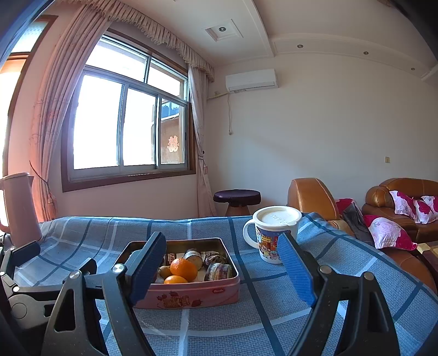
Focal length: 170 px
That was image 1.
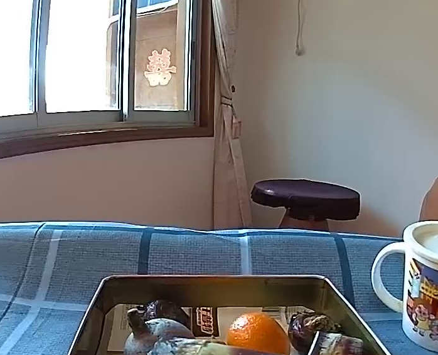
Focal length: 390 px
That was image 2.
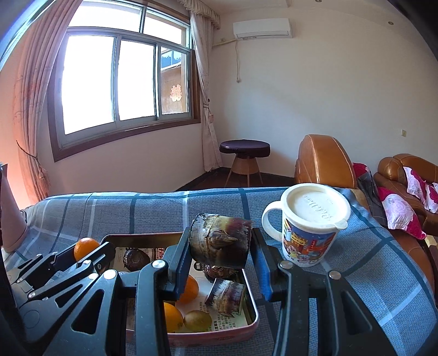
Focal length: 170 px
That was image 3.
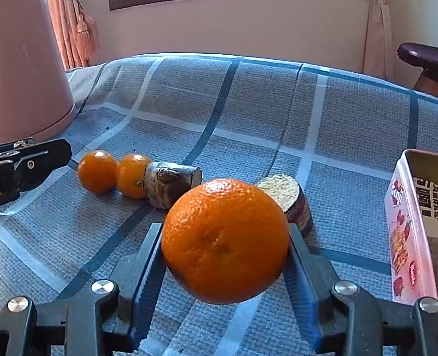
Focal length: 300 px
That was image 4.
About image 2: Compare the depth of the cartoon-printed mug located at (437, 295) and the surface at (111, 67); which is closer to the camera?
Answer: the cartoon-printed mug located at (437, 295)
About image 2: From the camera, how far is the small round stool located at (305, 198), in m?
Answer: approx. 1.949 m
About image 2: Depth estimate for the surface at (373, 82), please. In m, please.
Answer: approx. 2.280 m
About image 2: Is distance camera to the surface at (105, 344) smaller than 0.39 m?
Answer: yes
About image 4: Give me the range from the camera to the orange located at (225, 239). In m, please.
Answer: approx. 0.092 m
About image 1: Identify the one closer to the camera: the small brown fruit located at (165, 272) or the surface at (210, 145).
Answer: the small brown fruit located at (165, 272)
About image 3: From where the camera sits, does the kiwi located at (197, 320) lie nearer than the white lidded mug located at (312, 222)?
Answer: yes
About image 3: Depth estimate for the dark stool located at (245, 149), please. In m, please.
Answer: approx. 1.786 m
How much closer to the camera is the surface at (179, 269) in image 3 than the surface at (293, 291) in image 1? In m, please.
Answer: 0.139 m
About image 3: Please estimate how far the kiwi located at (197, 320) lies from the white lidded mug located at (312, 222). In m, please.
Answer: approx. 0.163 m
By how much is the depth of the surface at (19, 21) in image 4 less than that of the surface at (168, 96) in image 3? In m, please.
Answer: 1.461 m
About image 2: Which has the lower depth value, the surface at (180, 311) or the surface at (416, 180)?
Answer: the surface at (180, 311)
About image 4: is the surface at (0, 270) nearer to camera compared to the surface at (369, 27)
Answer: yes
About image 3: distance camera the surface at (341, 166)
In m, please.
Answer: approx. 0.852 m
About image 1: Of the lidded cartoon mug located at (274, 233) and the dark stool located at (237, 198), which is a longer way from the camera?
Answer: the dark stool
